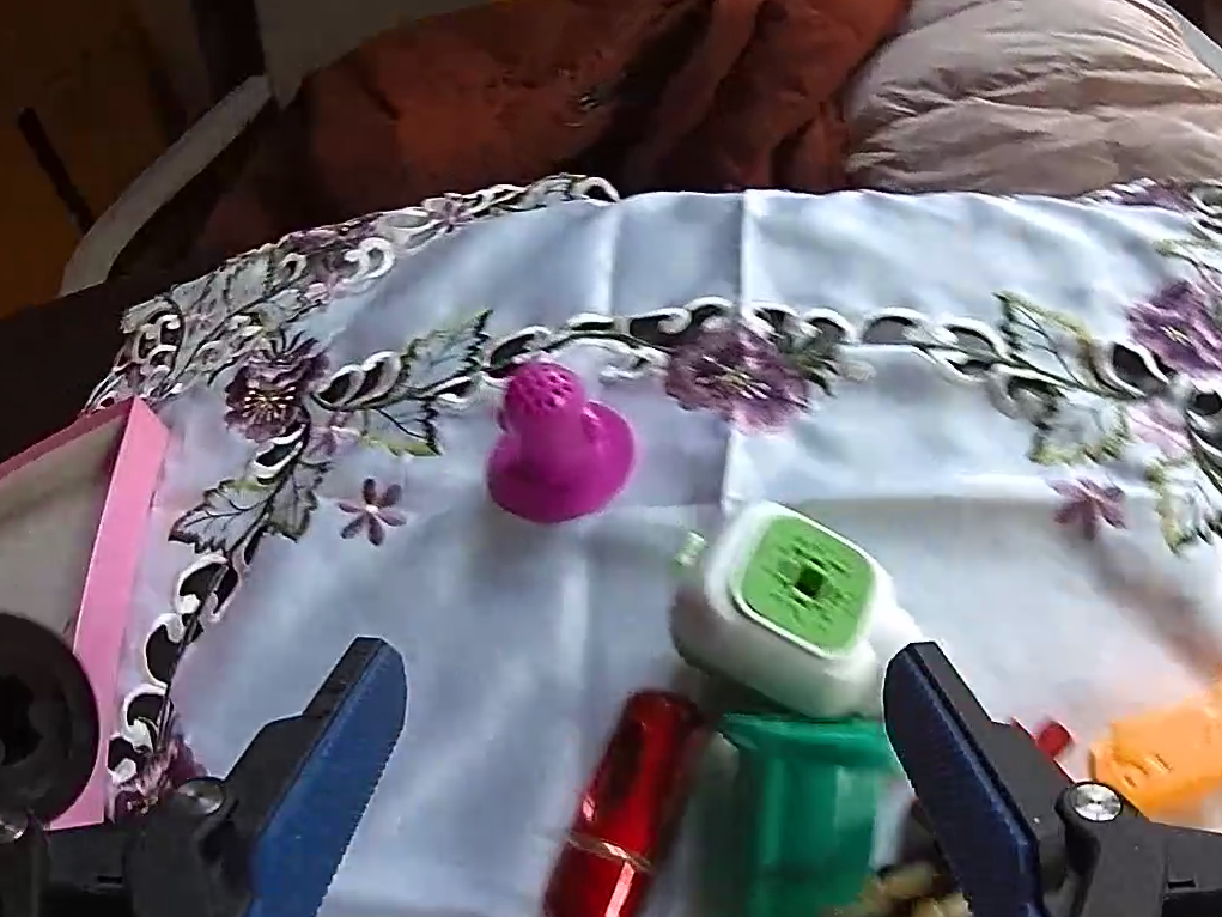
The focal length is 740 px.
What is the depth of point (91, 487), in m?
0.322
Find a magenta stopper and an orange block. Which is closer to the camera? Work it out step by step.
Magenta stopper: pixel (558, 449), depth ~ 25.3 cm
Orange block: pixel (1192, 742), depth ~ 14.9 cm
Depths: 14.9 < 25.3
Closer: orange block
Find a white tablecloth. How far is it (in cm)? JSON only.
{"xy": [467, 767], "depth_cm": 20.6}
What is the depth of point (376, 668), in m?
0.099
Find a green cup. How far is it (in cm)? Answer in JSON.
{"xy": [797, 820], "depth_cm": 15.0}
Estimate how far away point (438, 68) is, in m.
0.654
